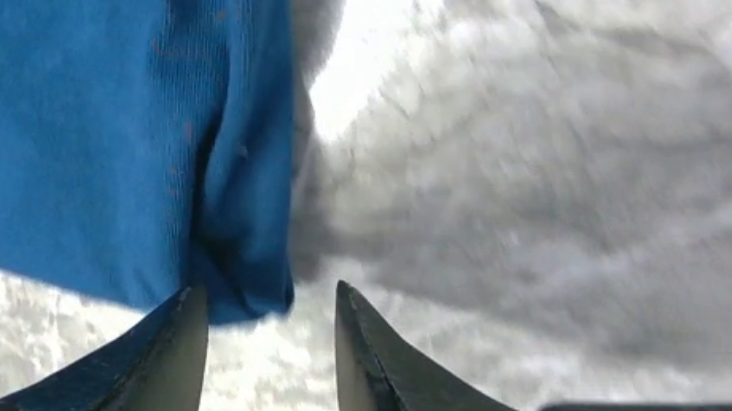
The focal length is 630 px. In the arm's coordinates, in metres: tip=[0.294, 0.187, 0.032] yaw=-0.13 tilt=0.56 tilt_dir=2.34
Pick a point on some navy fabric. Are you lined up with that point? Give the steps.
Navy fabric: pixel (32, 40)
Where the gripper would land: (272, 294)
Offset right in the picture ~ -0.060 m
Offset up in the picture ~ 0.055 m
Picture right, in the arm's axes = (cos(yaw), sin(yaw)) = (cos(-0.13), sin(-0.13)) = (0.992, -0.130)
Picture up, in the arm's axes = (-sin(yaw), cos(yaw)) = (0.130, 0.992)
Move = offset right * picture right + offset up * picture up = -0.060 * (0.992, -0.130) + 0.055 * (0.130, 0.992) = (-0.052, 0.062) m
New position = tip + move = (0.294, 0.187) + (-0.052, 0.062) = (0.242, 0.249) m
Length of the move = sqrt((-0.052)**2 + 0.062**2) = 0.081 m
Lined up (within 0.02 m)? 0.081 >= 0.02, so no
